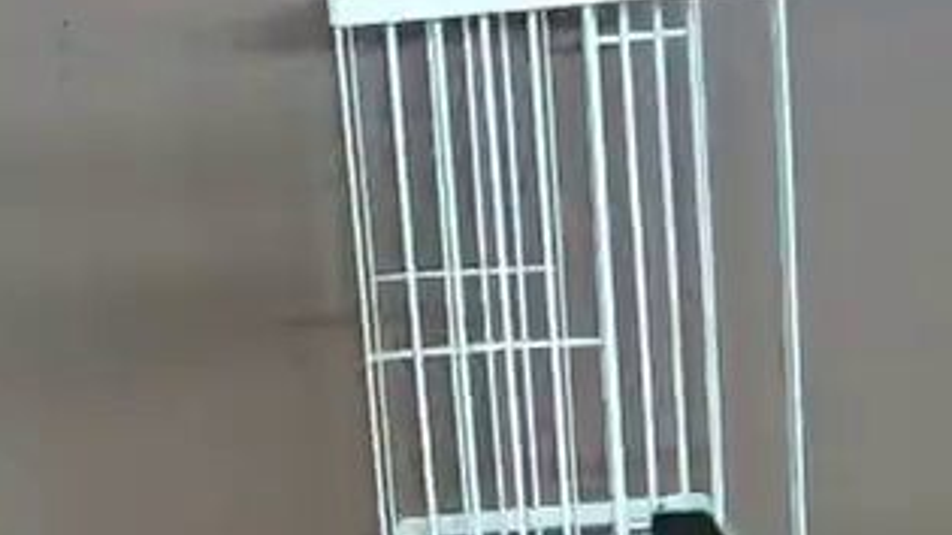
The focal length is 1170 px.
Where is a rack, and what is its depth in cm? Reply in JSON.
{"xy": [575, 318], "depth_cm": 63.5}
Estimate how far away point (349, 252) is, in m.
0.632
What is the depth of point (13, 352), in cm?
64.1
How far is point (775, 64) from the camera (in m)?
0.619
